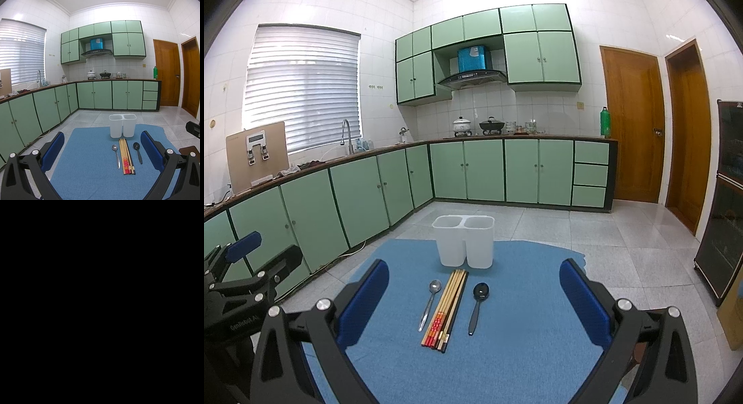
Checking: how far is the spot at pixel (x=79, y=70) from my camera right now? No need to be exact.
2.9 m, roughly.
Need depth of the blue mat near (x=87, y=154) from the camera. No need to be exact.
It's 0.4 m away.
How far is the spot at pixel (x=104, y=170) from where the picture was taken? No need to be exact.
About 0.3 m.
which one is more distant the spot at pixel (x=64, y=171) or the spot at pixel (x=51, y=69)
That's the spot at pixel (x=51, y=69).
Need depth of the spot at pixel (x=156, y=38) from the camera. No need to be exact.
Maybe 2.0 m.
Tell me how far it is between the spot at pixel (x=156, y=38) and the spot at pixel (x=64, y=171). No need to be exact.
My estimate is 3.3 m.
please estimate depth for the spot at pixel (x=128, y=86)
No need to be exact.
About 2.1 m.
